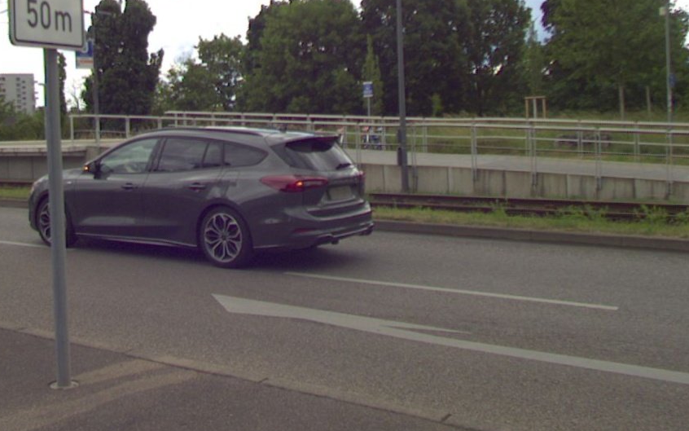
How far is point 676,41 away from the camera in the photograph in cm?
3258

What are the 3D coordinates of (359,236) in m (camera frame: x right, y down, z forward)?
(0.12, 0.19, 7.79)

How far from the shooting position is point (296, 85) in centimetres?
4289

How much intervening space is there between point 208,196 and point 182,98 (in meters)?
36.2

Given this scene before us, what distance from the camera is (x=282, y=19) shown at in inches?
1800

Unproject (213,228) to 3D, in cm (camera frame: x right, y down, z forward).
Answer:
(-137, 14, 847)

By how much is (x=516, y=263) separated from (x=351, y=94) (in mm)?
34841

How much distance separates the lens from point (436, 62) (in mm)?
43673

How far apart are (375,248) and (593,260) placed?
2.64m

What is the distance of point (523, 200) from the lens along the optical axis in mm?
16135

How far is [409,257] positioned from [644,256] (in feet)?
7.95

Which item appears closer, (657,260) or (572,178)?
(657,260)

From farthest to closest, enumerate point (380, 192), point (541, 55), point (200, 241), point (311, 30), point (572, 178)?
point (311, 30), point (541, 55), point (572, 178), point (200, 241), point (380, 192)

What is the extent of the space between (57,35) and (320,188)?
163 inches

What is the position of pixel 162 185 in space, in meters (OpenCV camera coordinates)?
(-1.99, -0.30, 8.77)

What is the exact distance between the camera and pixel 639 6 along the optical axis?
118 feet

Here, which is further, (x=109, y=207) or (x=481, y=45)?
(x=481, y=45)

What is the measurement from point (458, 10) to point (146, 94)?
2317 centimetres

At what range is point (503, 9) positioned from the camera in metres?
47.9

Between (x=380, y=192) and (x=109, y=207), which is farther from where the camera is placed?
(x=109, y=207)

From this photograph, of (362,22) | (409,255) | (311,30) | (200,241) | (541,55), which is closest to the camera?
(200,241)

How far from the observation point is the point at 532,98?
145ft

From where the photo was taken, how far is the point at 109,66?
180 feet
